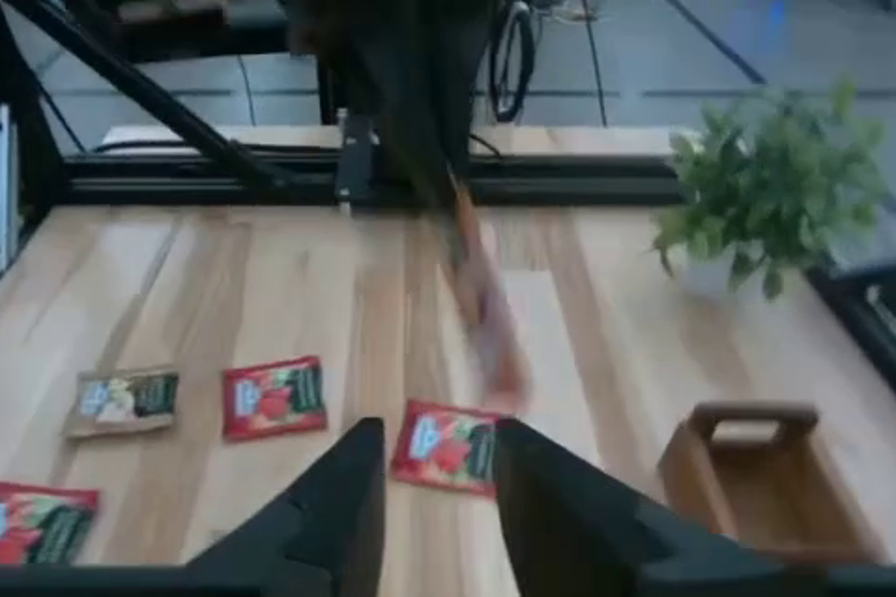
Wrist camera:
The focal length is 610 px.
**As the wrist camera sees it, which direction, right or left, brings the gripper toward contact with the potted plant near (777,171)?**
Right

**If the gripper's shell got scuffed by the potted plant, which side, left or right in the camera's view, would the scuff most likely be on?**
Right

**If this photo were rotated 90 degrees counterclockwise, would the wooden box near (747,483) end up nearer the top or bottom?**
Top

